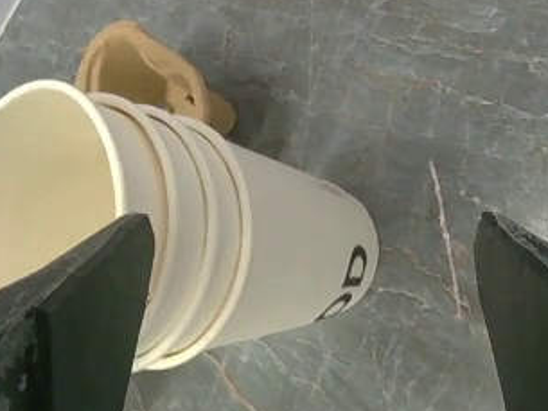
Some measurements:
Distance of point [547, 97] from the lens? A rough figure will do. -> 281 millimetres.
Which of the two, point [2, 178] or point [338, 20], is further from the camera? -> Point [338, 20].
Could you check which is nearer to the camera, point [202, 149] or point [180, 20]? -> Point [202, 149].
